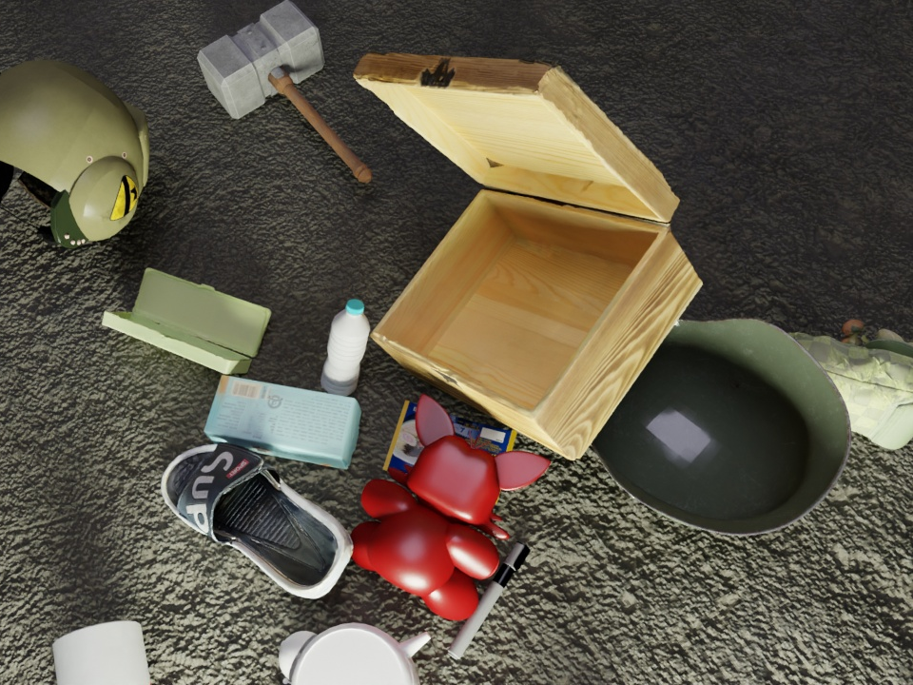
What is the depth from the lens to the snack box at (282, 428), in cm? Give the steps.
Edges: (210, 408), (358, 436)
Physical span parallel to the image plane ≈ 17.8 cm
Apparent span = √((358 − 210)² + (436 − 408)²) = 151 px
Focal length ≈ 870 px
Distance from the camera = focal length × physical span / apparent span = 870 × 17.8 / 151 = 102.6 cm
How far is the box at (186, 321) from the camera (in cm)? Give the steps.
Edges: (104, 313), (249, 367)
Physical span parallel to the image plane ≈ 19.3 cm
Apparent span = √((249 − 104)² + (367 − 313)²) = 155 px
Distance from the camera = focal length × physical span / apparent span = 870 × 19.3 / 155 = 108.3 cm
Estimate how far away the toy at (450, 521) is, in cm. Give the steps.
Edges: (530, 452), (442, 618)
Physical span parallel to the image plane ≈ 19.8 cm
Apparent span = √((530 − 442)² + (618 − 452)²) = 188 px
Distance from the camera = focal length × physical span / apparent span = 870 × 19.8 / 188 = 91.6 cm
